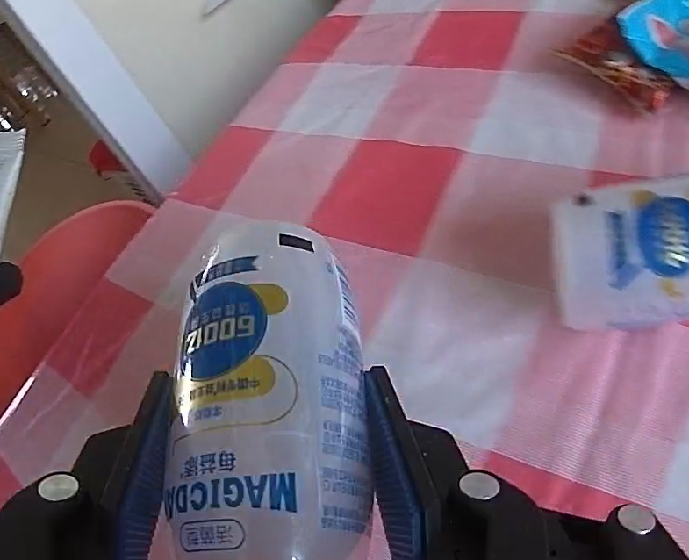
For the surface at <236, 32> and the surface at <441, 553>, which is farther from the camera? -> The surface at <236, 32> is further.
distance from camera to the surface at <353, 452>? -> Maybe 0.098 m.
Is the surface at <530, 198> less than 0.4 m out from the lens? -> Yes
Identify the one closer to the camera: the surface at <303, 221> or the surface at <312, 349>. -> I'd say the surface at <312, 349>.
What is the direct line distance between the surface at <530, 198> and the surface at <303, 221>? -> The distance is about 0.098 m.
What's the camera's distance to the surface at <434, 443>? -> Its depth is about 0.092 m.
